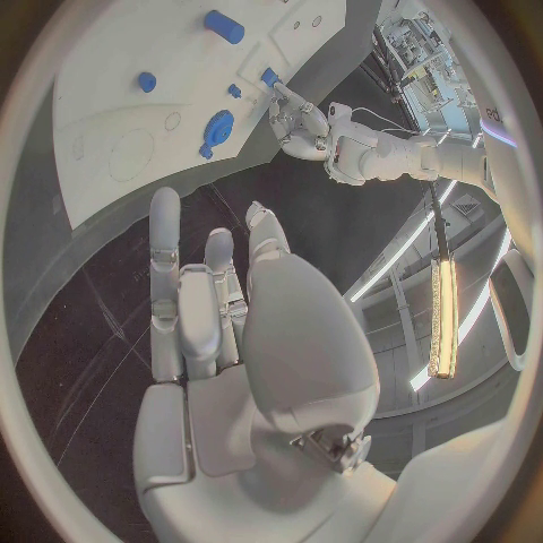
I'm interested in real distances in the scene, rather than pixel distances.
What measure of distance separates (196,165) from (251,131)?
0.17 meters

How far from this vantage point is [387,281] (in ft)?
8.39

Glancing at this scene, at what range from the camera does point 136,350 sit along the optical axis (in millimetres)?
472

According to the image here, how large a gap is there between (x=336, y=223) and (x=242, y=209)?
28.24 inches

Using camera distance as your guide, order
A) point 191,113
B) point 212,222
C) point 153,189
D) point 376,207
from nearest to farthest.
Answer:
1. point 191,113
2. point 153,189
3. point 212,222
4. point 376,207

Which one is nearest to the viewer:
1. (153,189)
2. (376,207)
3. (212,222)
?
(153,189)

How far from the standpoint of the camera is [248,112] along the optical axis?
251mm

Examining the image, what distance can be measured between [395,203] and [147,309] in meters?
1.82

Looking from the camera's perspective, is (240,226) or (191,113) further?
(240,226)

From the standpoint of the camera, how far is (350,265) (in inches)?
47.25

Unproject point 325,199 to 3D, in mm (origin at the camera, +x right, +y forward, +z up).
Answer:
(435, 1042, 428)

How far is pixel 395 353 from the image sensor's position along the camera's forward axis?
1858mm

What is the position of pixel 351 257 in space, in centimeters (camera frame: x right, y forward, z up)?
(71.7, 117.8, 9.5)

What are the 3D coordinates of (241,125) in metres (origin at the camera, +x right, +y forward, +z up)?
(-0.055, 0.274, 0.257)

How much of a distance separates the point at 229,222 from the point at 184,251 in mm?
316

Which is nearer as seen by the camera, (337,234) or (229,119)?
(229,119)

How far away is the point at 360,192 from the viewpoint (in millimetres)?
998

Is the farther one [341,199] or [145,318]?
[341,199]

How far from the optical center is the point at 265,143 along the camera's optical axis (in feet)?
1.56

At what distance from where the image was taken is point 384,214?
40.82 inches

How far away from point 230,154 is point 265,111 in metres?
0.12

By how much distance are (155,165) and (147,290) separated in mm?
580

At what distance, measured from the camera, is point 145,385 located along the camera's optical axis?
1.459ft
